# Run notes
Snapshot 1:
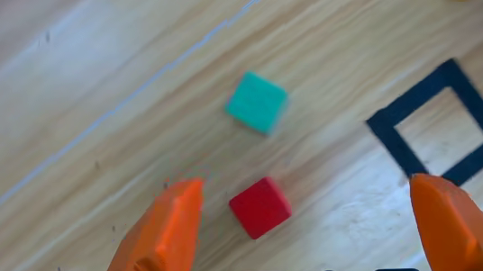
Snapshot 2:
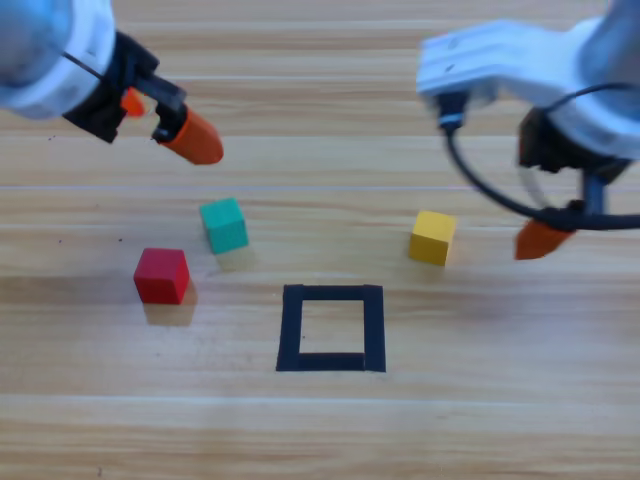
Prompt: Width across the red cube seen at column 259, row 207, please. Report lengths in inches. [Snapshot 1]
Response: 1.7 inches

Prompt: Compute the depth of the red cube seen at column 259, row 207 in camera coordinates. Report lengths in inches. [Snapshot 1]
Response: 11.8 inches

